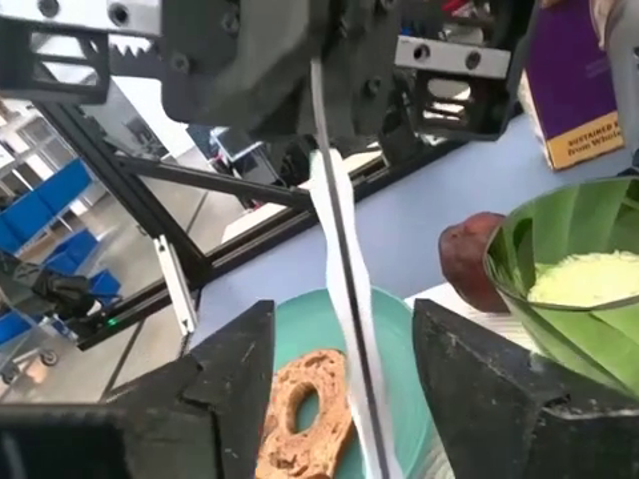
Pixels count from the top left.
how far away is the surface at 69,194 from the camera in this shot
Tell me briefly.
About 3.81 m from the camera.
how far away is the surface at 455,252 from the camera in this shot
Tell me briefly.
About 0.31 m from the camera.
how far away is the surface at 132,339 from the camera in this shot
Tell me briefly.
About 2.95 m from the camera.
how far away is the surface at 20,232 from the camera in this shot
Tell me briefly.
About 3.30 m from the camera.
how far away is the surface at 108,213 from the camera in this shot
Tell me briefly.
About 4.46 m from the camera.
how far away is the surface at 156,393 from the camera in this shot
Tell me briefly.
About 0.06 m from the camera.
The surface at 115,233 — depth? Tell me briefly.
It's roughly 4.47 m from the lens.
